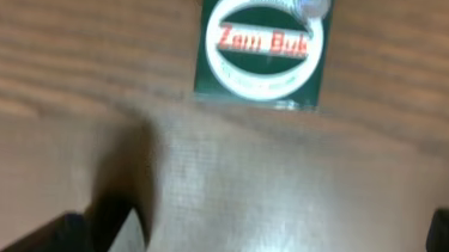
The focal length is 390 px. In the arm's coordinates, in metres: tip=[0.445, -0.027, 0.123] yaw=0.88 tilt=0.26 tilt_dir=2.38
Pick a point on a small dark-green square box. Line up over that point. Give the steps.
Small dark-green square box: at (265, 38)
Going straight down, the gripper lands at: (243, 107)
Error right in the picture ≈ 0.010 m
Error up in the picture ≈ 0.040 m
Picture right, in the arm's axes = (cos(yaw), sin(yaw)) = (cos(0.88), sin(0.88)) = (0.637, 0.771)
Picture up, in the arm's axes = (-sin(yaw), cos(yaw)) = (-0.771, 0.637)
Move = error right × picture right + error up × picture up = 0.010 × (0.637, 0.771) + 0.040 × (-0.771, 0.637) = (-0.024, 0.033) m
Goal = tip + move = (0.445, -0.027) + (-0.024, 0.033) = (0.421, 0.006) m
Distance to move = √((-0.024)² + 0.033²) = 0.041 m
Already lined up (within 0.02 m)? 0.041 ≥ 0.02, so no
